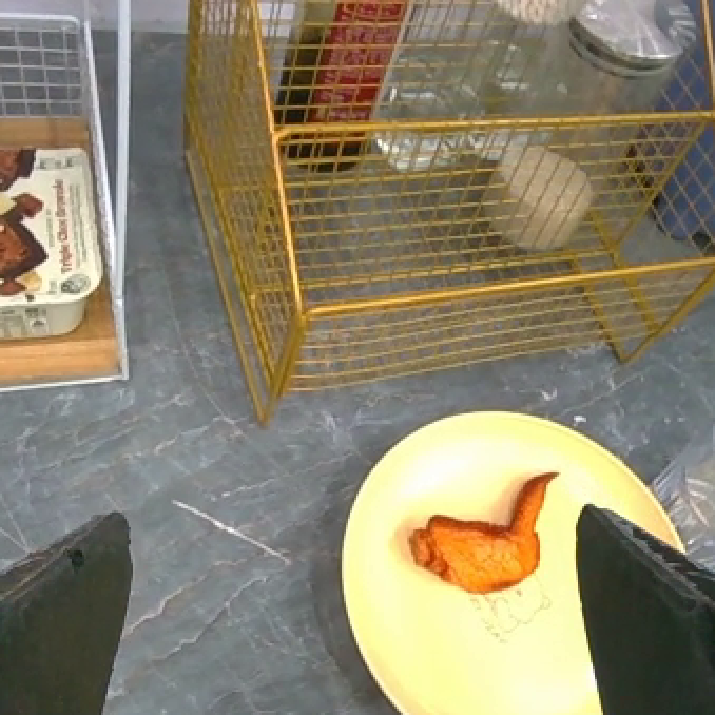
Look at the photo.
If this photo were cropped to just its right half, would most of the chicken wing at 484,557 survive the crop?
Yes.
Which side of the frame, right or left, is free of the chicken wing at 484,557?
Left.
